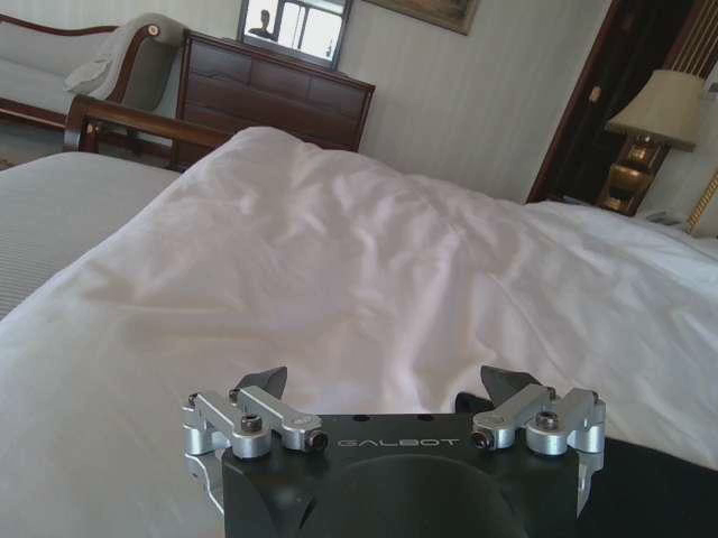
**Looking at this photo, is the point at (513, 67) farther from the camera than the white duvet @ (370, 269)? (Y/N)**
Y

**depth from camera for the point at (118, 522)
In m, please. Digits only.**
0.17

**Estimate how far from the lens the point at (613, 103) is. In m, please. Digits only.**
3.23

**What's the distance to the point at (89, 189) from the camera position? In m, please. Digits only.**
1.02

**Depth comparison between the point at (415, 151) and the point at (388, 386): which is farther?**
point at (415, 151)

**Find the distance between the point at (298, 121) and the camera. In m, please. Digits only.**
2.77

